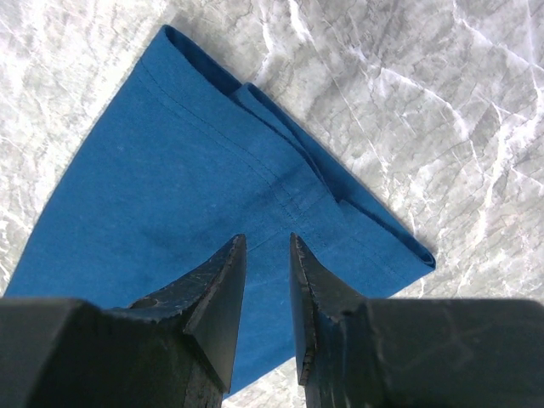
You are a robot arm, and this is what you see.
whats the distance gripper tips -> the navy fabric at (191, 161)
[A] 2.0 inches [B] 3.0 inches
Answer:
B
